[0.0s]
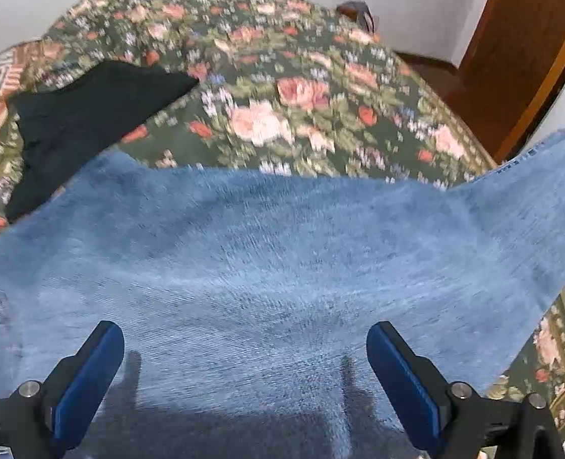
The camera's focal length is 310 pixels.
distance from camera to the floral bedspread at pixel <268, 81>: 318 mm
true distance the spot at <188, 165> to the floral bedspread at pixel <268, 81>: 166 mm
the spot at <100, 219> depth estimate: 158 mm
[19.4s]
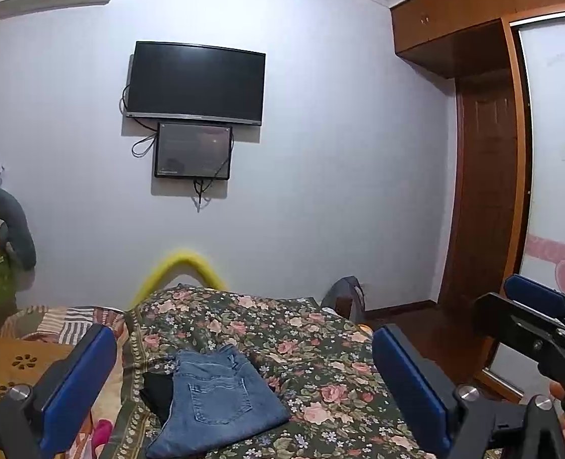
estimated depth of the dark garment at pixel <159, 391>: 557 mm
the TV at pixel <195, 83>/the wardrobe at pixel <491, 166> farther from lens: the wardrobe
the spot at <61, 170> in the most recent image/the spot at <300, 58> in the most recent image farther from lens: the spot at <300, 58> in the most recent image
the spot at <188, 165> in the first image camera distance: 216 mm
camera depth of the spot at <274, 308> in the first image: 154 mm
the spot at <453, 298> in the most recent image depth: 2335 mm
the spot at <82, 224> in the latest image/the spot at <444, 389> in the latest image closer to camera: the spot at <444, 389> in the latest image
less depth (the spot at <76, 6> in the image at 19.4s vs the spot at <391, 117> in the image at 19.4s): the spot at <76, 6> in the image at 19.4s
